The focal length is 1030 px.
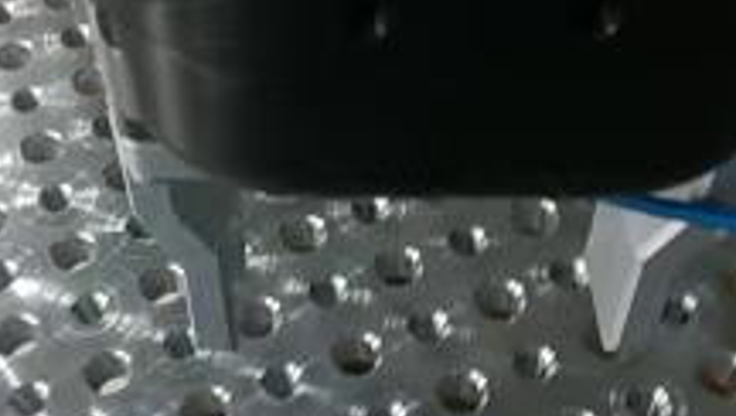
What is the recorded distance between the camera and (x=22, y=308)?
0.634 ft

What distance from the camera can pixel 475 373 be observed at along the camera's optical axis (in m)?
0.18

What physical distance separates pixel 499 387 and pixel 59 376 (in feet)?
0.26

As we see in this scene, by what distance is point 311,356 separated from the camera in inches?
7.27

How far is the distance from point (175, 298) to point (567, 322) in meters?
0.07

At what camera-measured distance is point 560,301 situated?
7.44 inches

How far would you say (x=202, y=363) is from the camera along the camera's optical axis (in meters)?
0.18

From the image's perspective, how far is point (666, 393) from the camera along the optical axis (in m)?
0.18

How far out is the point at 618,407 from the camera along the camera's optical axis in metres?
0.18

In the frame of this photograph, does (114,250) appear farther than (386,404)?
Yes

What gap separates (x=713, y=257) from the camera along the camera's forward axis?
0.634 feet

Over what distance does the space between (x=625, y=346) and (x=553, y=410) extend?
18 mm

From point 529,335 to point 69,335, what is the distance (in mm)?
84

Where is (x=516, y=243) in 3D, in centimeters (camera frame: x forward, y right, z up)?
(19.7, 2.8, -0.7)

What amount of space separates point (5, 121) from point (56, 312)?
51 millimetres

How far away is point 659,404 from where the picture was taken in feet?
0.58

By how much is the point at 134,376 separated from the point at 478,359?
0.203ft

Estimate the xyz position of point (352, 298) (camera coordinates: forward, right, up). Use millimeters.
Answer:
(191, -3, -17)

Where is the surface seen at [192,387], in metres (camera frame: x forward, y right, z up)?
(0.182, -0.031, -0.032)
